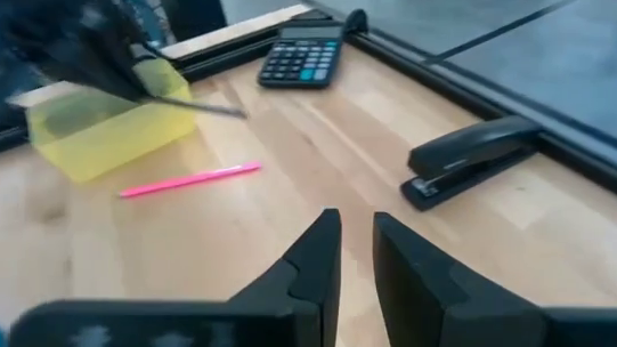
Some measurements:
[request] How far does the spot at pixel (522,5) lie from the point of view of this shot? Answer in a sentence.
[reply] The z-distance from the camera to the spot at pixel (522,5) is 2.896 metres.
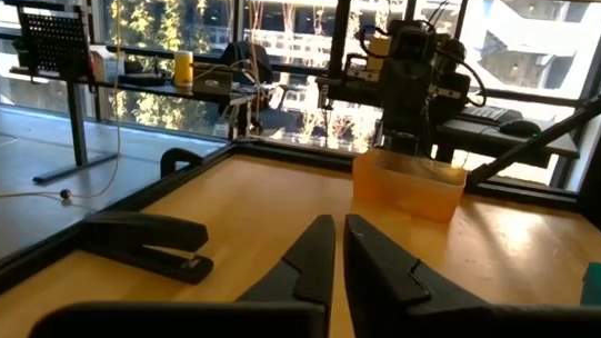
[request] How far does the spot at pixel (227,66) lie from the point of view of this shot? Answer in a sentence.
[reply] The z-distance from the camera to the spot at pixel (227,66) is 2.324 metres.
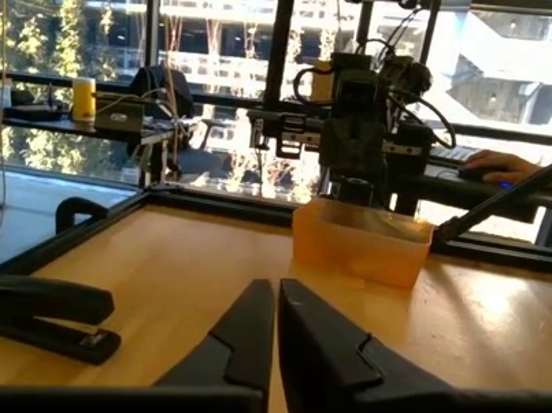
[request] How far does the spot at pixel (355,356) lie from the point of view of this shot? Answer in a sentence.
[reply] The z-distance from the camera to the spot at pixel (355,356) is 0.067 metres.
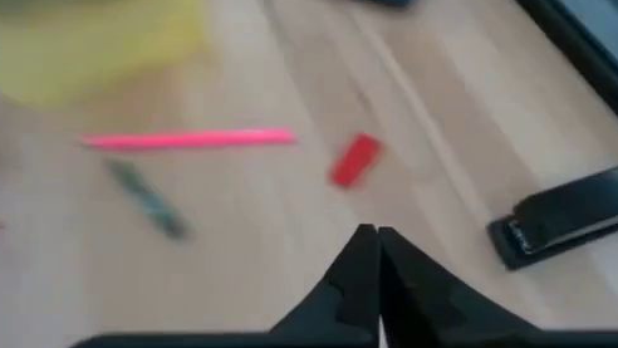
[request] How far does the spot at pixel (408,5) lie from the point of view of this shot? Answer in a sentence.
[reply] The z-distance from the camera to the spot at pixel (408,5) is 0.415 metres.
